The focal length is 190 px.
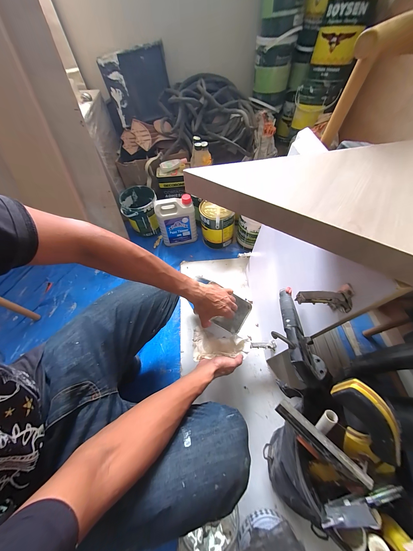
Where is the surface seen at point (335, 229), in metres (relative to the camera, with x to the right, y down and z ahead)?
(0.154, -0.056, 0.225)

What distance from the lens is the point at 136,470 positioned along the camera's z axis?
267 mm

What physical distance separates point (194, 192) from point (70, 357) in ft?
1.323

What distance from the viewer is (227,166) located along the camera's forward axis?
1.013 feet

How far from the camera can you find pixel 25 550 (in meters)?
0.158

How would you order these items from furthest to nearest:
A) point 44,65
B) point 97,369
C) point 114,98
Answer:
point 114,98, point 44,65, point 97,369

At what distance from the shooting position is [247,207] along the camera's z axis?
0.908ft

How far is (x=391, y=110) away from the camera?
651 mm

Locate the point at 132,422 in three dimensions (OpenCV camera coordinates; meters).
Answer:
(-0.123, 0.243, 0.312)

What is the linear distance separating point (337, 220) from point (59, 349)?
1.761ft

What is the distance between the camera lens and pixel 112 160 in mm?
888

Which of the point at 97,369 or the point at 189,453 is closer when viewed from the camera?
the point at 189,453

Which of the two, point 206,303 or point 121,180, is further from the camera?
point 121,180

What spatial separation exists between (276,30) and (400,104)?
0.617 metres

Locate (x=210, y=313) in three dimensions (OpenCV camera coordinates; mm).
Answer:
(10, 98, 478)

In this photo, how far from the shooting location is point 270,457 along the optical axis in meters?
0.477

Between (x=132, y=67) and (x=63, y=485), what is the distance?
1.302 meters

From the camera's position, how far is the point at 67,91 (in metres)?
0.612

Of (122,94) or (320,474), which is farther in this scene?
(122,94)

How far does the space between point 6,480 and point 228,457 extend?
1.016 feet

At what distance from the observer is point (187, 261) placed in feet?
2.991

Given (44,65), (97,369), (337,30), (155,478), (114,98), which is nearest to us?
(155,478)

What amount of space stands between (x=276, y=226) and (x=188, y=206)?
2.094ft
